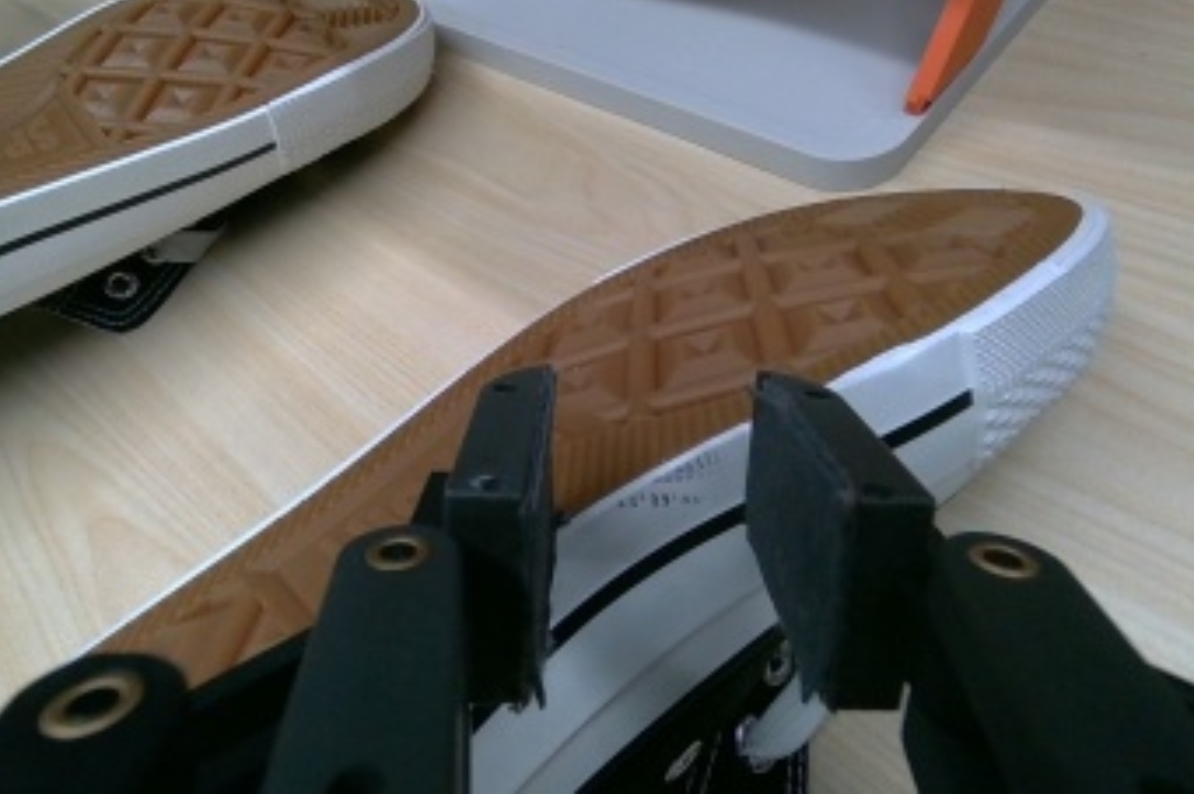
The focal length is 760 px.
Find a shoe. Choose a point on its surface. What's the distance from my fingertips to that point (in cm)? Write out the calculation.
Where the fingertips would meet: pixel (636, 418), depth ≈ 11.2 cm
Shoe: pixel (29, 180), depth ≈ 20.2 cm
Forward = object depth − fingertip depth = 20.2 − 11.2 = 9.0 cm
Right of the fingertips ≈ -15.5 cm
Down from the fingertips ≈ -5.9 cm
Straight-line distance = √(forward² + right² + down²) = √(9.0² + (-15.5)² + (-5.9)²) = 18.9 cm
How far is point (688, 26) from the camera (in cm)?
27.9
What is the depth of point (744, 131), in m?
0.241
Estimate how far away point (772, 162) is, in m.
0.240
